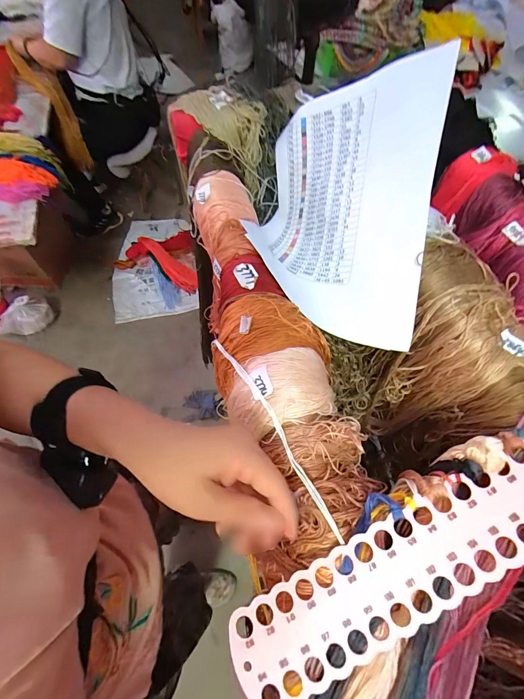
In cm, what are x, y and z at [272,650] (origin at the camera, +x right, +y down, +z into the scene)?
(0.7, 19.5, 20.2)

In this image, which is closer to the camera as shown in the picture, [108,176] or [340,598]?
[340,598]

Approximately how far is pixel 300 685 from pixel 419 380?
24.7cm

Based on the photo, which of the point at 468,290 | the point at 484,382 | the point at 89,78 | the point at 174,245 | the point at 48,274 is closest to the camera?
the point at 484,382

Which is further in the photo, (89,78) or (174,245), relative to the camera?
(174,245)

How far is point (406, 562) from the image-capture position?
8.03 inches

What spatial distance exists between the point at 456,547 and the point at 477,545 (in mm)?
13

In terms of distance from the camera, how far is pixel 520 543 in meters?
0.194

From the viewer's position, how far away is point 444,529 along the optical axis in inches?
8.11

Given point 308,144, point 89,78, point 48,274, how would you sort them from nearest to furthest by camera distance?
point 308,144 < point 89,78 < point 48,274

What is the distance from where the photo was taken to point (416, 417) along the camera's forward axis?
320mm

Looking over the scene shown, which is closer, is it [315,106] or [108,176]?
[315,106]

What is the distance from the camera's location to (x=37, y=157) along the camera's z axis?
1017 millimetres

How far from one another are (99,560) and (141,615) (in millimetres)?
74

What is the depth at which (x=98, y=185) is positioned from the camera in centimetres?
174.7

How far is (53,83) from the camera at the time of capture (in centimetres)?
127.9

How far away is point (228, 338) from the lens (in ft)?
0.960

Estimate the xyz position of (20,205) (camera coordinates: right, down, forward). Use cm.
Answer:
(-75.2, -44.9, 97.1)

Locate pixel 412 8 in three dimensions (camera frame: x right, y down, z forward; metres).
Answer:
(0.479, -1.089, 0.995)

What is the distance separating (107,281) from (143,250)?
0.239m

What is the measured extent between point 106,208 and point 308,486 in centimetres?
194.7

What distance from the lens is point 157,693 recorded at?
37.6cm

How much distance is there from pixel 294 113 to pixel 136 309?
132.6 cm
